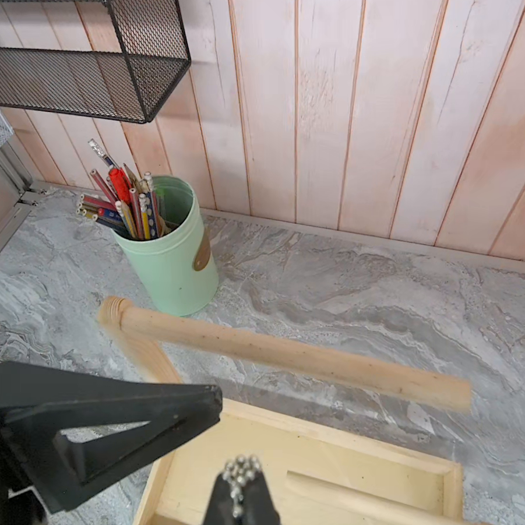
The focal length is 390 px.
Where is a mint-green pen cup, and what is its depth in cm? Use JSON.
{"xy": [172, 263], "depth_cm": 46.6}
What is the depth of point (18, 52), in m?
0.512
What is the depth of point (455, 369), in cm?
46.8
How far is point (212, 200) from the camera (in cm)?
66.6
